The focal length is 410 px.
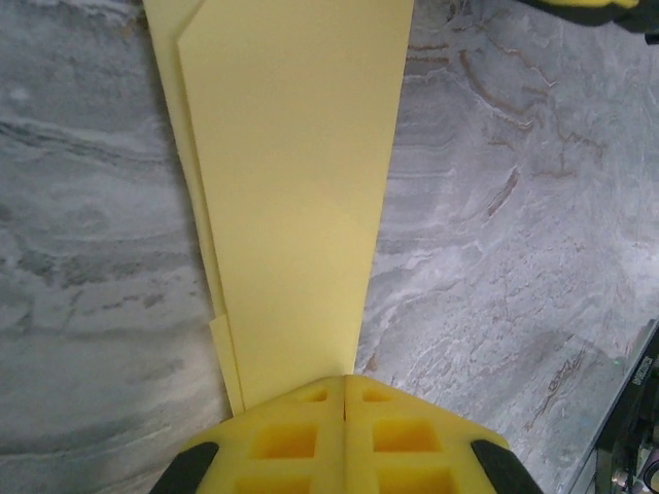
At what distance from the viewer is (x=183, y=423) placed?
0.231 ft

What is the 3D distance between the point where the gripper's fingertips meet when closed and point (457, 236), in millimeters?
60

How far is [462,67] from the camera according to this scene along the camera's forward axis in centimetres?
11.2

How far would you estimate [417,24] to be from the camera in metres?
0.098

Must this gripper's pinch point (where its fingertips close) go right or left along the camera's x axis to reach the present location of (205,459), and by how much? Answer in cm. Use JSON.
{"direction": "left", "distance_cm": 2.0}

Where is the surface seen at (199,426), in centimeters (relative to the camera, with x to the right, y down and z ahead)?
(-2.4, 3.2, 7.2)

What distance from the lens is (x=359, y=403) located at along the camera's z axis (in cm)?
7.6

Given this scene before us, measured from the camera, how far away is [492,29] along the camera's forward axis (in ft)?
0.396

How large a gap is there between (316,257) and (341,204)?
0.012 m

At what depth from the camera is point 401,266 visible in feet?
0.346

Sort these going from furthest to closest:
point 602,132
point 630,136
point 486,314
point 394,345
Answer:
1. point 630,136
2. point 602,132
3. point 486,314
4. point 394,345

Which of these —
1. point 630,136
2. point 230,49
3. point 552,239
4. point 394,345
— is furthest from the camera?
point 630,136

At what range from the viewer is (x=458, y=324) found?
0.129 meters

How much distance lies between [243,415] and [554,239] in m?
0.157

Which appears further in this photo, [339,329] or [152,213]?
[339,329]

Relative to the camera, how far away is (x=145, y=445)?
0.217 feet

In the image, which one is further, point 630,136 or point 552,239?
point 630,136

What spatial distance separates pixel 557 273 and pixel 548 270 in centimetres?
1.1

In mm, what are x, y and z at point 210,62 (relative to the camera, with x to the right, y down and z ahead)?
(-19, -28, 60)

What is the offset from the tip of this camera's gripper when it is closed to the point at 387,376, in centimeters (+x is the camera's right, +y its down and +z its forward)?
(1.3, -0.1, 1.5)

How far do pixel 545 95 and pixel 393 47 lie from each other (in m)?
0.095

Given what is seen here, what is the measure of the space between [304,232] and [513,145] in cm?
9.7

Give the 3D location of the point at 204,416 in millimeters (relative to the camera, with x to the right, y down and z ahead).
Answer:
(-24, 31, 73)

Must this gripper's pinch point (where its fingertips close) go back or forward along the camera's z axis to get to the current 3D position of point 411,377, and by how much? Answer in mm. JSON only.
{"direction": "forward", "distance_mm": 23}

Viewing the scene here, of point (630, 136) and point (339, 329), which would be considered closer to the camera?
point (339, 329)

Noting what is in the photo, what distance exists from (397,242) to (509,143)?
0.064 meters

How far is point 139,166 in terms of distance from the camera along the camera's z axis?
6.0 centimetres
